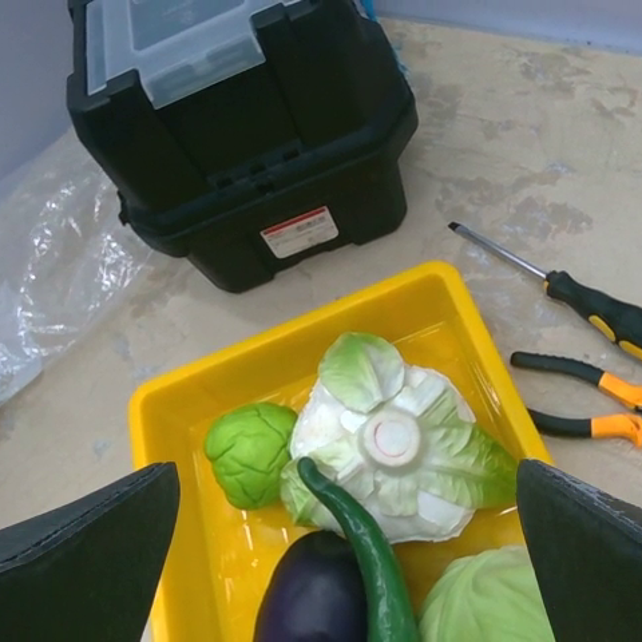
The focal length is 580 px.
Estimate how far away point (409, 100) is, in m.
0.40
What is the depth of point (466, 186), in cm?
49.4
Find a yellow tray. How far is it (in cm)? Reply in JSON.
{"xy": [413, 308], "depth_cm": 41.2}
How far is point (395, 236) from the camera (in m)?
0.49
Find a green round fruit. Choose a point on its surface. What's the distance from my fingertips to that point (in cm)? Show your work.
Where the fingertips would meet: at (342, 471), depth ≈ 14.6 cm
Green round fruit: at (248, 435), depth ≈ 36.4 cm
Ahead = object depth − fingertip depth = 36.4 − 14.6 = 21.8 cm
Right of the fingertips ≈ -6.2 cm
Down from the fingertips ≈ 3.1 cm
Distance = √(ahead² + right² + down²) = √(21.8² + (-6.2)² + 3.1²) = 22.9 cm
